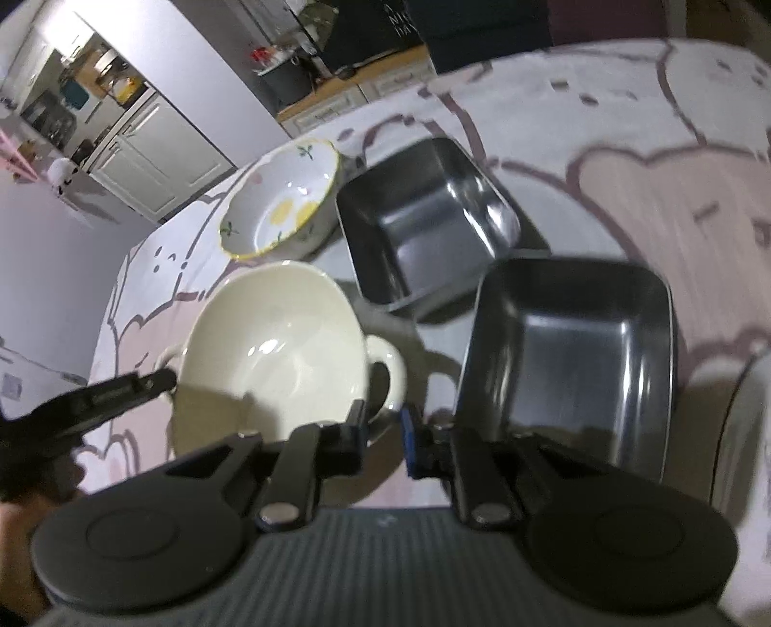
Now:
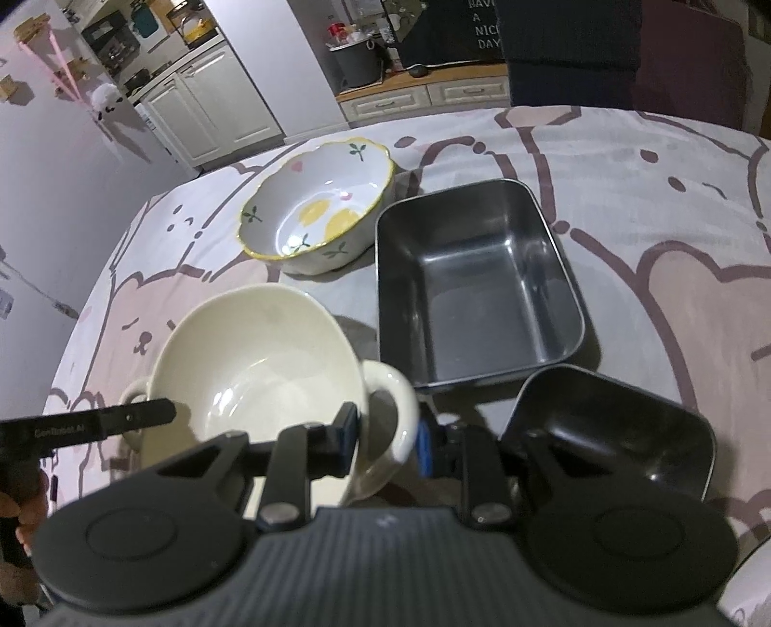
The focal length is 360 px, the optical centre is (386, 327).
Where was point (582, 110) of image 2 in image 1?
[492, 64]
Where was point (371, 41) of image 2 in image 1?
[295, 56]
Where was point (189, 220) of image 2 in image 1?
[172, 256]
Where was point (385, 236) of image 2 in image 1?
[345, 210]
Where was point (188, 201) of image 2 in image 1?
[166, 241]
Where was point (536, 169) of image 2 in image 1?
[461, 123]
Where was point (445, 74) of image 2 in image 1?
[373, 70]
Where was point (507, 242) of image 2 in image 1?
[448, 187]
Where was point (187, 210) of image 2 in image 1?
[167, 248]
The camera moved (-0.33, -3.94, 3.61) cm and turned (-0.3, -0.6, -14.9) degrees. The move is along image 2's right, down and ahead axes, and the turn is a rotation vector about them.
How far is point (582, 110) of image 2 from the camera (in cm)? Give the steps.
In image 1: (492, 64)
Lens distortion: too large to triangulate
Depth ≈ 30.2 cm
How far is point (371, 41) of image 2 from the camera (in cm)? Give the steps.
In image 1: (295, 56)
Lens distortion: too large to triangulate
Depth ≈ 147.6 cm
